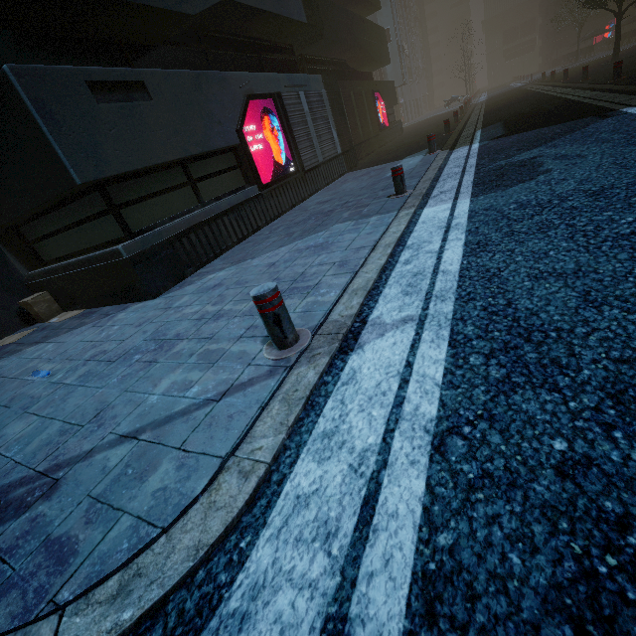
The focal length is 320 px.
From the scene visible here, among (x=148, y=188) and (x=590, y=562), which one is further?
(x=148, y=188)

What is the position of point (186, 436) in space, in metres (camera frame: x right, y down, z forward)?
(-0.90, 0.81, 2.17)

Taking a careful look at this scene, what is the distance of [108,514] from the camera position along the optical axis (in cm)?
181

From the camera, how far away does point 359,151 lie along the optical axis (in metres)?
16.0

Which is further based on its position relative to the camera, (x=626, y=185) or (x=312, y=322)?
(x=626, y=185)

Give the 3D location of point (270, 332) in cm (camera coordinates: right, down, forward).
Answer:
(-39, 12, 264)

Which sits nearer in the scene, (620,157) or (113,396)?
(113,396)

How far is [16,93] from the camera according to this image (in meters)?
4.29

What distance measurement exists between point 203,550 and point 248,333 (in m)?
1.99

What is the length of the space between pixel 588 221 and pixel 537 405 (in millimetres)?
2528

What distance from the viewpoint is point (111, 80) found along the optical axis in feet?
17.2

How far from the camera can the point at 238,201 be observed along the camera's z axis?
25.1 feet

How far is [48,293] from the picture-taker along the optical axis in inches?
276

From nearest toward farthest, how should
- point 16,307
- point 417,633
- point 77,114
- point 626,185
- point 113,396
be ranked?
point 417,633, point 113,396, point 626,185, point 77,114, point 16,307

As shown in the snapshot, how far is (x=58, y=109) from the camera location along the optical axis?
456 centimetres

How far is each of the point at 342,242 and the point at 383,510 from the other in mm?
4031

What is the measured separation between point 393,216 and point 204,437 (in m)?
4.50

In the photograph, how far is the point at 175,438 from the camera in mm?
2193

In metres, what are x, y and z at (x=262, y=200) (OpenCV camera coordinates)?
(-1.46, -3.11, 8.39)

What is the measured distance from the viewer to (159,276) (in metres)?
5.73

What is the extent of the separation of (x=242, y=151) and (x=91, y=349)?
6.06 meters

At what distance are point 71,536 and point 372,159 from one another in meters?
16.2

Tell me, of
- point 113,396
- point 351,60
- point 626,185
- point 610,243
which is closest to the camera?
point 610,243
